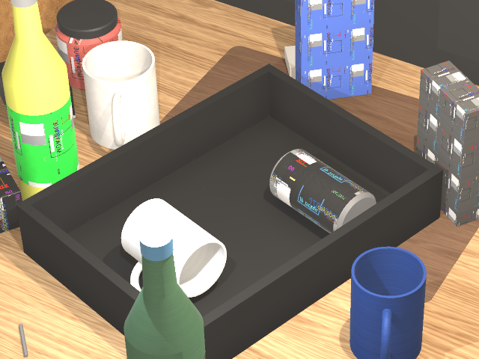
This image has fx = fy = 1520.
As far as I can tell, the surface at x=227, y=163 is 1.92 meters from the camera.
As far as I can tell, the box at x=451, y=137 is 1.76 meters from the camera.
As far as I can tell, the bottle at x=162, y=307 is 1.40 meters from the camera.
